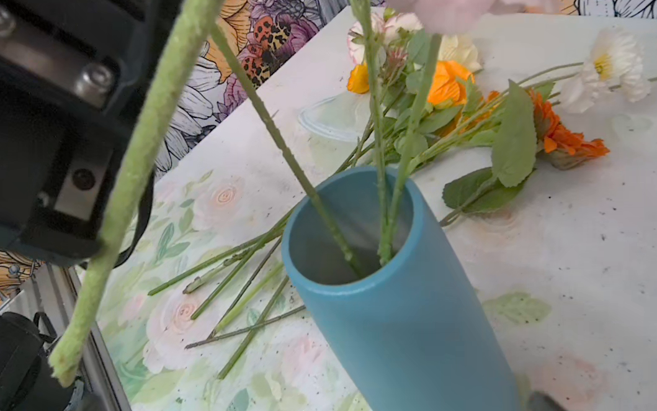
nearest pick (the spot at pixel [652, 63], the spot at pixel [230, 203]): The spot at pixel [652, 63].
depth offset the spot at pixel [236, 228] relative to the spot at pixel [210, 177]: -10.4 centimetres.
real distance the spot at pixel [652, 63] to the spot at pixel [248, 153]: 53.4 centimetres.
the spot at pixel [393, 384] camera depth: 21.7 centimetres.
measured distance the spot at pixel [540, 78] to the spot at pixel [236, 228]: 43.0 centimetres.
